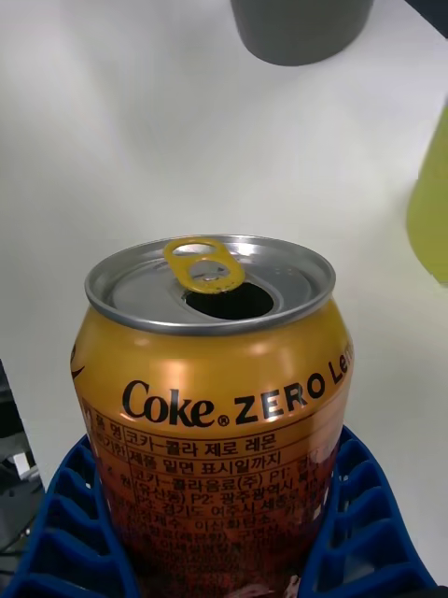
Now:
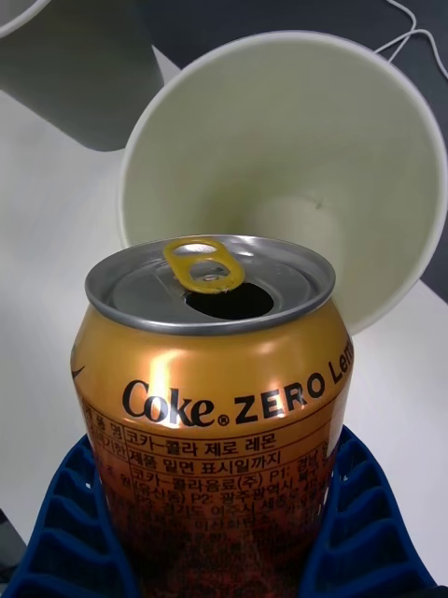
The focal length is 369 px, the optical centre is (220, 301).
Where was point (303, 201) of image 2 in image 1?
out of view
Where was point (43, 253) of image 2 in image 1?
[173, 163]
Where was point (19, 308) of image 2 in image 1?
[126, 219]
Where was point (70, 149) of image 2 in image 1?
[235, 59]
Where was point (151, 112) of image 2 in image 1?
out of view
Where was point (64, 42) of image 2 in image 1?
out of view
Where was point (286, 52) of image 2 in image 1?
out of view
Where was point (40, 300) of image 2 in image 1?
[156, 215]
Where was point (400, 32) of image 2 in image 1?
out of view
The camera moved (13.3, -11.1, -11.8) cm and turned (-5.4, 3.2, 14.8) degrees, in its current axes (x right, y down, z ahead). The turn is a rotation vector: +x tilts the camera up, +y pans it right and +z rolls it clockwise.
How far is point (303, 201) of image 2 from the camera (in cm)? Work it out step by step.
In image 1: out of view, so can't triangulate
Depth ≈ 40.8 cm
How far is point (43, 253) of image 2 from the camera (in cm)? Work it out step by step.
In image 1: (173, 163)
Lens distortion: small
Without the rotation = (173, 163) rotated by (5.4, -3.2, -14.8) degrees = (110, 141)
Shift in y = 141 − 253 = -112 px
Pixels from centre = 141 − 301 = -160 px
Depth = (focal length × move down − pixels from centre × move ahead) ÷ shift = (369 × (-11.1) − (-160) × (-11.8)) ÷ (-112) = (-4095.9 − 1888) ÷ (-112) = -5983.9 ÷ (-112) = 53.4 cm
